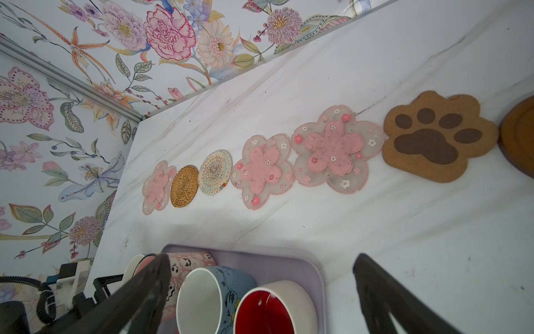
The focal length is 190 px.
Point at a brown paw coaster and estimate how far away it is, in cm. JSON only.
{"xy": [438, 131], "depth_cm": 25.4}
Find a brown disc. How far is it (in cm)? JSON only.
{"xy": [184, 187], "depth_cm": 49.8}
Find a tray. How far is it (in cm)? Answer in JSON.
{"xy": [269, 268], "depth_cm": 30.6}
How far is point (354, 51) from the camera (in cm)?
37.2
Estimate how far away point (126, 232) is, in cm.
56.8
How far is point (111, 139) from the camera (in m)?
0.77
